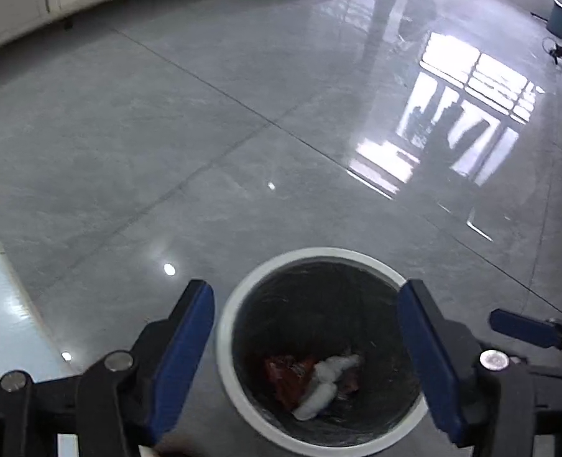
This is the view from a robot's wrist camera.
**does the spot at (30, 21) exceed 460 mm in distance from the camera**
Yes

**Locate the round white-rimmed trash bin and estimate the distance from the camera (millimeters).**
(244, 396), 344 mm

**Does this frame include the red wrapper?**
Yes

